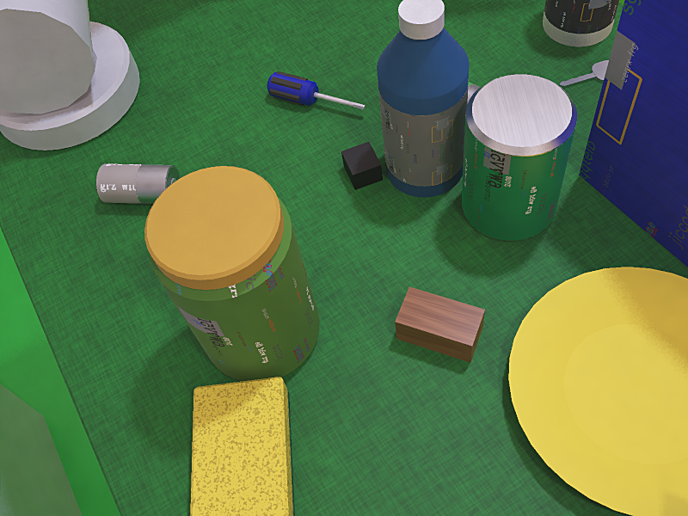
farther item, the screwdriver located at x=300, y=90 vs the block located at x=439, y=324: screwdriver
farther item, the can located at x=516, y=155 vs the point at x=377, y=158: point at x=377, y=158
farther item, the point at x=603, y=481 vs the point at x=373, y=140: point at x=373, y=140
